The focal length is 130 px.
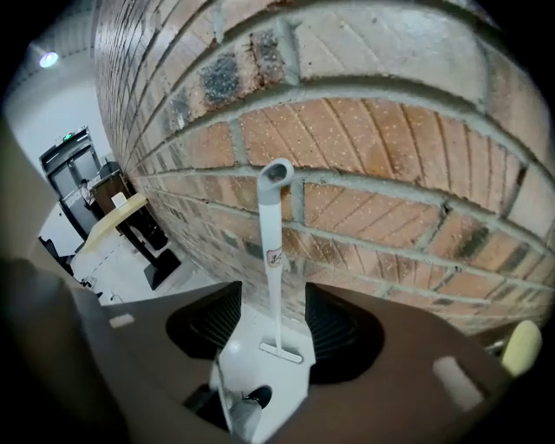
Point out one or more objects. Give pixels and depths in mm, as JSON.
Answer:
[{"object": "white broom", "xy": [276, 252], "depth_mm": 141}]

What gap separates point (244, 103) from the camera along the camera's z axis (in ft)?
0.275

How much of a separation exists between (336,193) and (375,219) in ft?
0.132

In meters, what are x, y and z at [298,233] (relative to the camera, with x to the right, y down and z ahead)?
(0.025, 0.016, 0.150)

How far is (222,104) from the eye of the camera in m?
0.090

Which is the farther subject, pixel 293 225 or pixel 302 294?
pixel 302 294

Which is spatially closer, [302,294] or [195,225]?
[302,294]

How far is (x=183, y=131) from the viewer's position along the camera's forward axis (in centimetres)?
13.5

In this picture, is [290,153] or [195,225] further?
[195,225]

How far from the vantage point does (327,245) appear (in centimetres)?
13.9

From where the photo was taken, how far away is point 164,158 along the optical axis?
21.0 cm

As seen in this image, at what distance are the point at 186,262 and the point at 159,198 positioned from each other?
941 millimetres

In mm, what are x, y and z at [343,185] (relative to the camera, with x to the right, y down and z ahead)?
(50, -26, 90)

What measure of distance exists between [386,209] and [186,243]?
0.854 m

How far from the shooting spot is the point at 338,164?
0.272ft

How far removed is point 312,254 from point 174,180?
0.317m

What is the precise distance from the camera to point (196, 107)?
4.04 inches

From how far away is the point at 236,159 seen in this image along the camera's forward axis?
0.126m
